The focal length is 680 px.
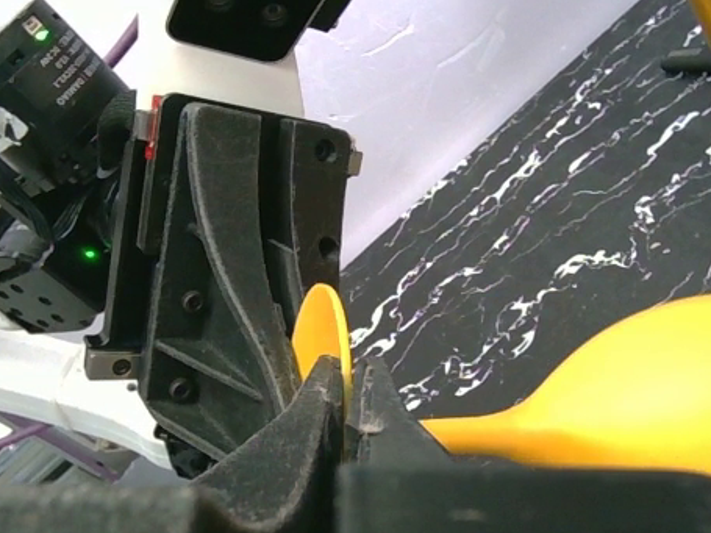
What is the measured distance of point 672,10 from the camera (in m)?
0.665

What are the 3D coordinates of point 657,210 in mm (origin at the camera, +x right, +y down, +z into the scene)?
(231, -43, 507)

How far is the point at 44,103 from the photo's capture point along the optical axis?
25.1 cm

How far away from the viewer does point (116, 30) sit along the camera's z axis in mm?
638

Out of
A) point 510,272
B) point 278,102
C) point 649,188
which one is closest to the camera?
point 278,102

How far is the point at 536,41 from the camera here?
29.10 inches

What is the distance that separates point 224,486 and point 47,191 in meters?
0.256

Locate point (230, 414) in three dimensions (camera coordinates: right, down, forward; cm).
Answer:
(-3.8, 4.6, 20.8)

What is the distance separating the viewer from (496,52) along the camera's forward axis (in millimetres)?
732

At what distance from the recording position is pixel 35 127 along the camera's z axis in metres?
0.253

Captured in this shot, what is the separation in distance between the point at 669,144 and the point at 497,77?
0.815ft

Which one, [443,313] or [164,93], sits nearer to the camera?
[164,93]

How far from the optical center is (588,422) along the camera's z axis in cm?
16.4

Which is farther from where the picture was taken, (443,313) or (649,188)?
(443,313)

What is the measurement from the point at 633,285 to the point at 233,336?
0.357 meters

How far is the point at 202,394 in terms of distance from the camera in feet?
0.721

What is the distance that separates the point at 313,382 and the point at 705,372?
99 mm

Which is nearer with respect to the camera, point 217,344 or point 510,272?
point 217,344

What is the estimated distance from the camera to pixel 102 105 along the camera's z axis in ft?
0.868

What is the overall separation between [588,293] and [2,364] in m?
0.420

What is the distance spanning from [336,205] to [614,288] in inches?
12.94

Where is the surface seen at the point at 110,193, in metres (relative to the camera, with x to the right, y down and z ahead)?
(-0.102, -0.030, 0.288)

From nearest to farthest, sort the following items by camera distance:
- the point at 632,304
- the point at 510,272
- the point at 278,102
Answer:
the point at 278,102, the point at 632,304, the point at 510,272
